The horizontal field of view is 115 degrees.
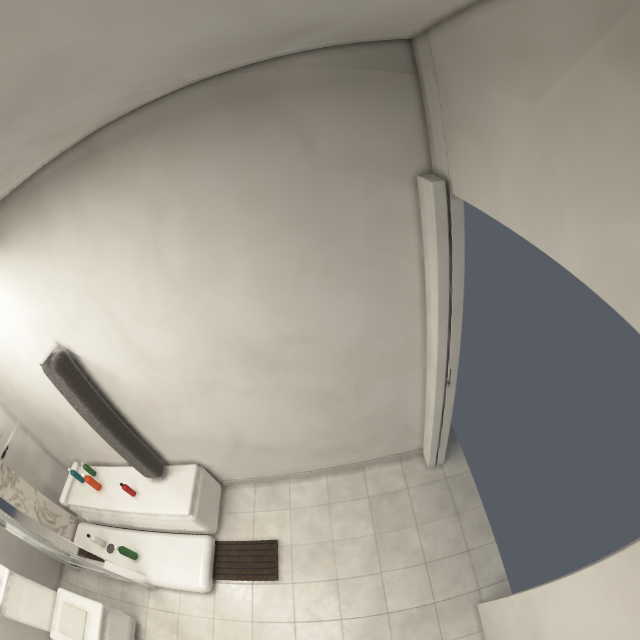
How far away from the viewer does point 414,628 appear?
124.5 cm

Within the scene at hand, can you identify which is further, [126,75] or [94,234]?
[94,234]

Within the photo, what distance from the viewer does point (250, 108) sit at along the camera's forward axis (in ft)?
3.11

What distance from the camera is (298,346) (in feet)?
5.18

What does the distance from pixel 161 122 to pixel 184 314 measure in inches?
34.00

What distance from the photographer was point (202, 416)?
1.86m

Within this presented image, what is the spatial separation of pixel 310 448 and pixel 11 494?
8.562 ft

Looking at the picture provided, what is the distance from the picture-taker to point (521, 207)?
2.068 feet

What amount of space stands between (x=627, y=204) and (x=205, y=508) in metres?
2.68

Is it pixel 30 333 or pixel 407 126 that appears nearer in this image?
pixel 407 126

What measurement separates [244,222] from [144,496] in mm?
2164

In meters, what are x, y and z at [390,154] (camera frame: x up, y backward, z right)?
(0.626, -1.080, 0.267)

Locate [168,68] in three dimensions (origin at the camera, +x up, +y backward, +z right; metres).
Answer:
(0.668, -0.598, -0.403)

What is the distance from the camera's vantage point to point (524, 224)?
25.17 inches

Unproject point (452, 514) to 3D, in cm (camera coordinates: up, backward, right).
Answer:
(-136.6, -182.9, 93.1)

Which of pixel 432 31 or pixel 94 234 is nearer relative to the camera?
pixel 432 31

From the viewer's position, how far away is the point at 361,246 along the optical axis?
1297mm

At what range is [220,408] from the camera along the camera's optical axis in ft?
5.97

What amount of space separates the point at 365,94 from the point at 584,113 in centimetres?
82.0

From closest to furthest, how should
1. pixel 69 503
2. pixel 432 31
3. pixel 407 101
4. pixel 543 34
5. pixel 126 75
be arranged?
pixel 543 34 → pixel 126 75 → pixel 432 31 → pixel 407 101 → pixel 69 503

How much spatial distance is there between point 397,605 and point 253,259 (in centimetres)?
218.7

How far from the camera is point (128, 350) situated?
1.52 m

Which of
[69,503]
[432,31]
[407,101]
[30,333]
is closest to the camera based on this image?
[432,31]
